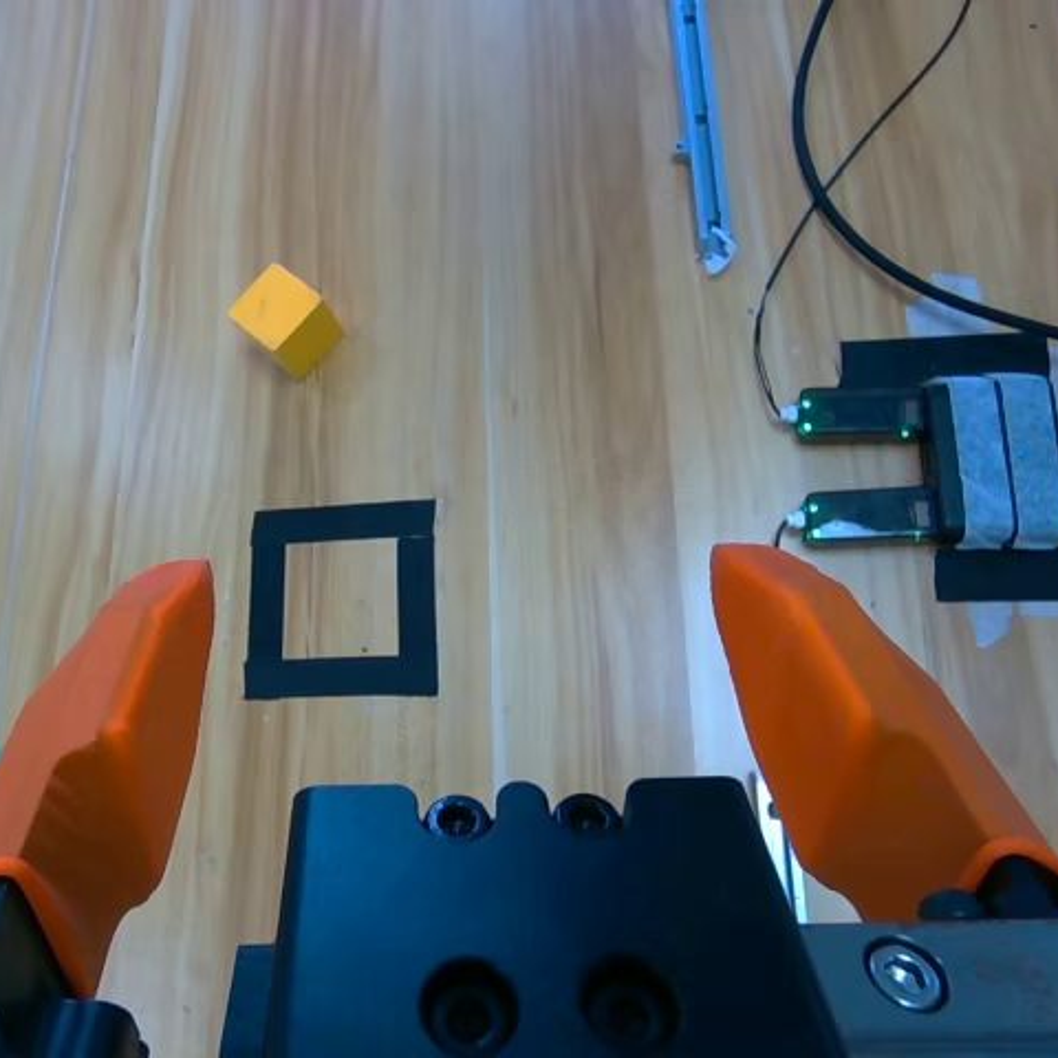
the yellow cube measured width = 5.3 cm
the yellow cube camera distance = 46.2 cm
